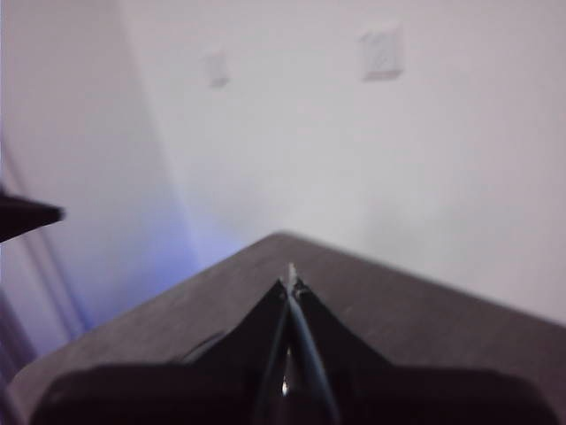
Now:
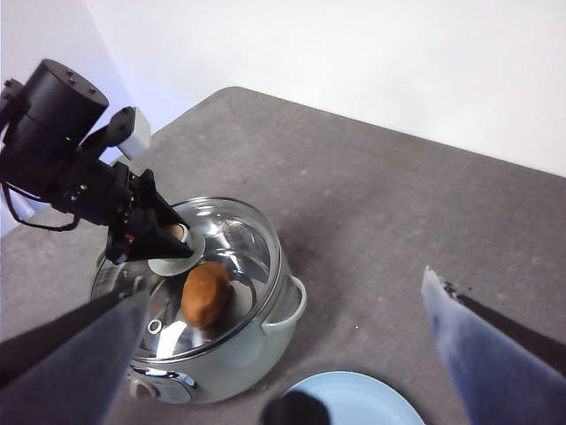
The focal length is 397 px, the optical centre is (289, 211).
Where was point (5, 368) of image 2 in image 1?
on the gripper
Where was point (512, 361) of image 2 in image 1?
on the gripper
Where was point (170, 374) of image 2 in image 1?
out of view
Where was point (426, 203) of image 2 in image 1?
[465, 354]
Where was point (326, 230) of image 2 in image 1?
hidden
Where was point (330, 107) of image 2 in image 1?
[369, 257]
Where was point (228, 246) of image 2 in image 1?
hidden
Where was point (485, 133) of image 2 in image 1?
[517, 293]
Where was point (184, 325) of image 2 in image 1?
out of view
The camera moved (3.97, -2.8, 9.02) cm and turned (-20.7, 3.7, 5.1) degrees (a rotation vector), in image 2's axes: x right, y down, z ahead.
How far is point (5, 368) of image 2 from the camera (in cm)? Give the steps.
In image 1: it moves with the camera, so can't triangulate
Depth by eye ≈ 7.3 cm
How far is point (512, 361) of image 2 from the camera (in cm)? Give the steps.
In image 1: it moves with the camera, so can't triangulate
Depth by eye ≈ 9.0 cm
